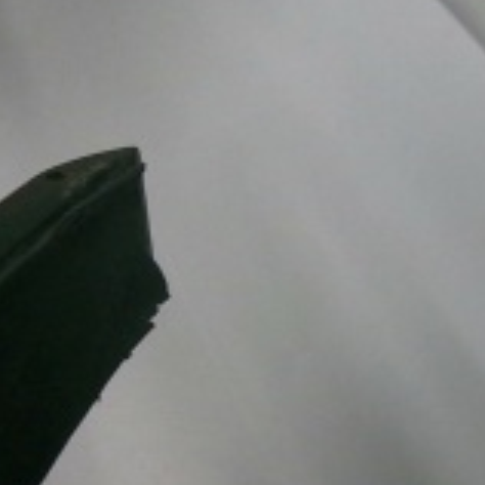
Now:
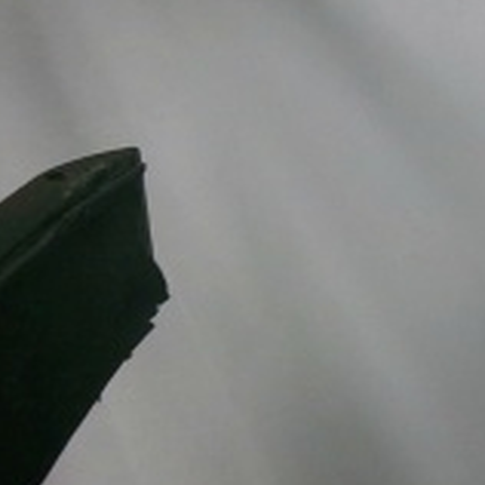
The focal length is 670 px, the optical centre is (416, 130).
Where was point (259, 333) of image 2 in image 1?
[266, 347]
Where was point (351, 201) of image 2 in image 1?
[347, 224]
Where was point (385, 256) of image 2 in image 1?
[379, 274]
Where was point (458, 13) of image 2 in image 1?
[442, 48]
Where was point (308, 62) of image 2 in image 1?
[304, 98]
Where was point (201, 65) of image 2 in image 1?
[206, 104]
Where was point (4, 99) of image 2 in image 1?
[27, 140]
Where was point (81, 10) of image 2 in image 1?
[94, 55]
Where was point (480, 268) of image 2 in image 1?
[465, 282]
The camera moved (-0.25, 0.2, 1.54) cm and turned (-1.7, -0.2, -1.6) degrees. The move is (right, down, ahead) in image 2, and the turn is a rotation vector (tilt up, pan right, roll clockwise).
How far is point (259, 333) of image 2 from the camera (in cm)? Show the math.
In image 1: (266, 347)
Lens distortion: small
Corrected for the turn = (266, 347) rotated by (1.7, 0.2, 1.6) degrees = (264, 321)
Disparity in y = 321 - 333 = -12 px
Pixels from centre = 321 - 130 = 191 px
Depth = (focal length · move down - pixels from centre · move ahead) / disparity = (670 · 0.2 - 191 · 1.54) / (-12) = (134 - 294.14) / (-12) = -160.14 / (-12) = 13.3 cm
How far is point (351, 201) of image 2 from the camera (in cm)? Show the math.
In image 1: (347, 224)
Lens distortion: small
Corrected for the turn = (347, 224) rotated by (1.7, 0.2, 1.6) degrees = (347, 202)
Disparity in x = 347 - 351 = -4 px, too small to triangulate
Depth ≈ 15.4 cm
